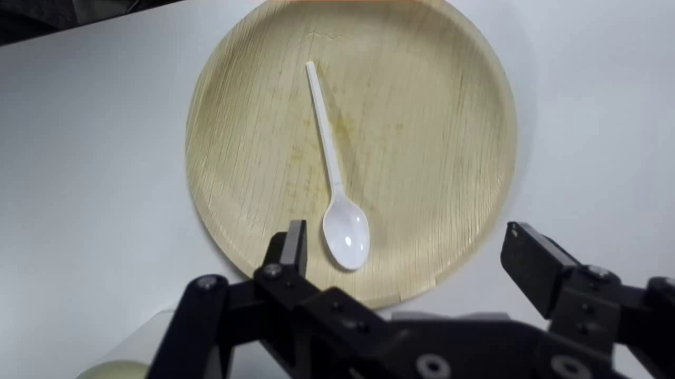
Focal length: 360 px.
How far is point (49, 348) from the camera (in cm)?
30.1
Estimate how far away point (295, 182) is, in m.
0.291
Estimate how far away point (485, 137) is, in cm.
29.1
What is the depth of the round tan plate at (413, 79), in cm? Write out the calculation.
Actual span ≈ 25.4 cm
Opposite edges: (186, 154), (514, 152)
Apparent span = √((514 - 186)² + (154 - 152)²) = 328 px
Depth = focal length · actual span / apparent span = 360 · 25.4 / 328 = 27.9 cm
